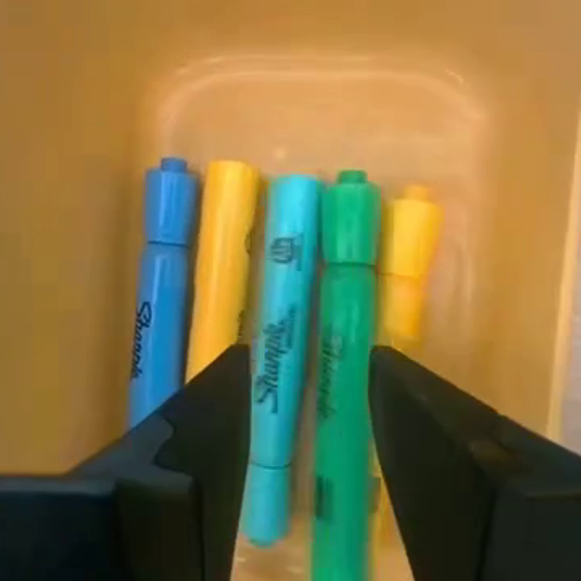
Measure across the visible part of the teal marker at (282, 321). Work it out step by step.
Real span: about 11.5 cm
Edges: (260, 544), (298, 175)
Span in pixels = sqrt((298 - 260)^2 + (544 - 175)^2) = 371 px
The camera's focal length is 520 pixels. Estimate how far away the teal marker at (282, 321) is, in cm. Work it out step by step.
Distance from the camera = focal length * real span / span in pixels = 520 * 11.5 / 371 = 16.1 cm
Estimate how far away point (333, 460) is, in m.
0.151
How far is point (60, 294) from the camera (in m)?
0.150
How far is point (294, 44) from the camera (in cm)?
17.0
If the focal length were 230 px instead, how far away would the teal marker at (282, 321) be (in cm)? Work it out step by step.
Distance from the camera = focal length * real span / span in pixels = 230 * 11.5 / 371 = 7.1 cm
